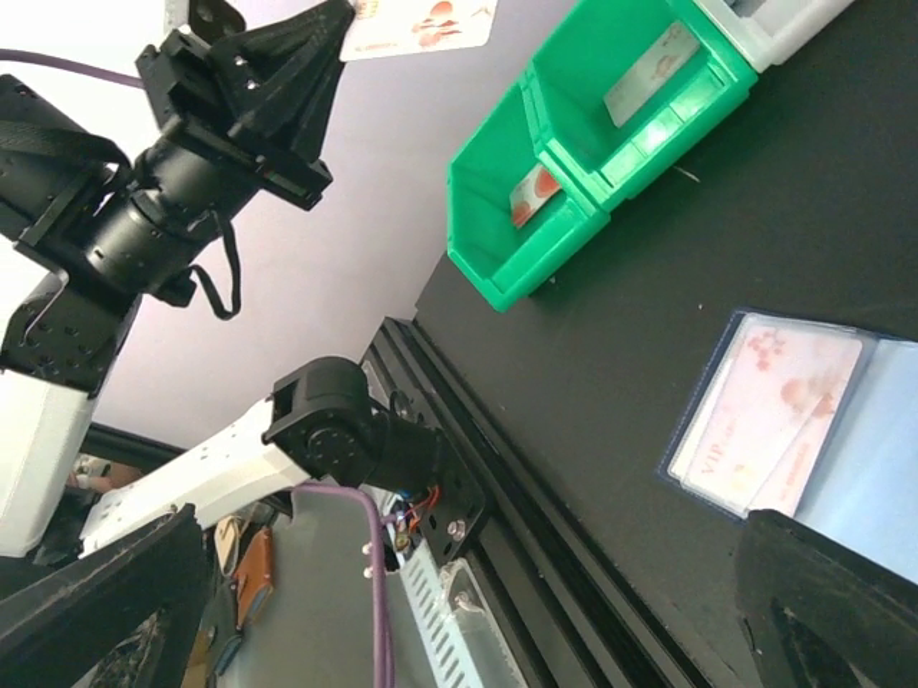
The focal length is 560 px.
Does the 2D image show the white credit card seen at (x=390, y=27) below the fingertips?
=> No.
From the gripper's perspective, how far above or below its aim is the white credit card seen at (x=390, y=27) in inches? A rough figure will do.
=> 4 in up.
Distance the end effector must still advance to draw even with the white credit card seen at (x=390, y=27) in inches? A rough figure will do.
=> 9 in.
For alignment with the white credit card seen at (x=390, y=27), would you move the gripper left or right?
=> Left.
